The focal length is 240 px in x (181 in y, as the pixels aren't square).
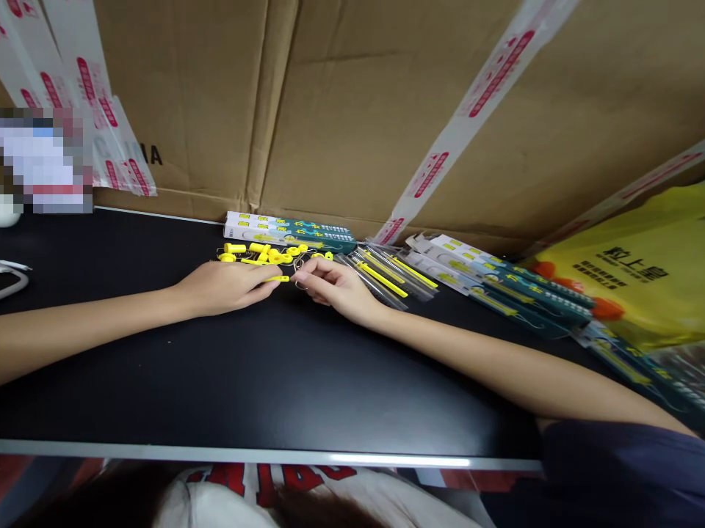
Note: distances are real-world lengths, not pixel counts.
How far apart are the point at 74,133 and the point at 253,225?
12.77 inches

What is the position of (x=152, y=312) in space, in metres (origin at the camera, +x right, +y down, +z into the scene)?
(-0.183, 0.062, 0.178)

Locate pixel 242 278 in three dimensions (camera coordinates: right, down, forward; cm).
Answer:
(-11.0, 1.9, 22.7)

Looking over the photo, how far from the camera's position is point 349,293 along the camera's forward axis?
271 millimetres

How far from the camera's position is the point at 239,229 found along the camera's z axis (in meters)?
0.348

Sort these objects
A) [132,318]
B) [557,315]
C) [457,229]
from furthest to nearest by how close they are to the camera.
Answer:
[457,229]
[557,315]
[132,318]

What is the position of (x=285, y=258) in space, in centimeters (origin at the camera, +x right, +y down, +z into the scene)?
(-10.0, -1.2, 35.5)

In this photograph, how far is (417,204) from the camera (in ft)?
1.514

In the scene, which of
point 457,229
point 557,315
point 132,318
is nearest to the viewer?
point 132,318

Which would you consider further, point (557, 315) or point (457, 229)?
point (457, 229)

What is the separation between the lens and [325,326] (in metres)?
0.275

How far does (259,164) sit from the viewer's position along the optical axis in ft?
1.083

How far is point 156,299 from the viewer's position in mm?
183

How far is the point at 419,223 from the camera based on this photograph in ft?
1.626

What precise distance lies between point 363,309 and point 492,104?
350 millimetres

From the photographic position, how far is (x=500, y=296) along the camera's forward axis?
446mm

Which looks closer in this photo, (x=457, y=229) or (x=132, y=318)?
(x=132, y=318)

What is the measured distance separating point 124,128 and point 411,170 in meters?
0.401

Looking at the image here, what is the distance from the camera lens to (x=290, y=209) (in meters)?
0.408

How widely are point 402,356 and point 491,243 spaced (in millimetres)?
392

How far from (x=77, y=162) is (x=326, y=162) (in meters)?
0.376

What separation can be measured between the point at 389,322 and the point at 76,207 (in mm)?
480
